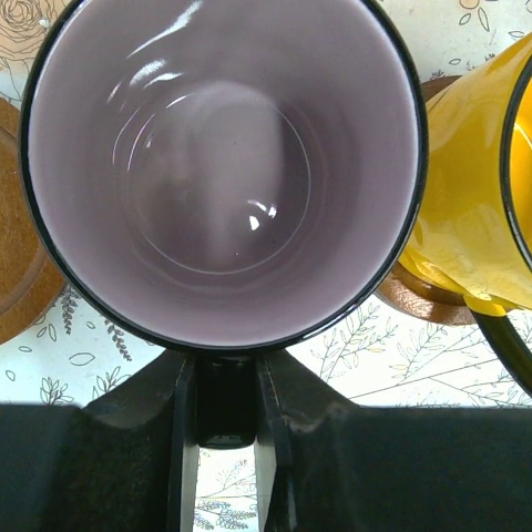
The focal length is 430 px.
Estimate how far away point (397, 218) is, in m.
0.097
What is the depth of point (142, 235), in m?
0.129
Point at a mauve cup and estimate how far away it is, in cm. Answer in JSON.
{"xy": [224, 152], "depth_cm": 12.9}
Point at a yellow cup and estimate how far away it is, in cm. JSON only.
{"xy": [499, 238], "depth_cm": 10.8}
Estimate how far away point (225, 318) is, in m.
0.111
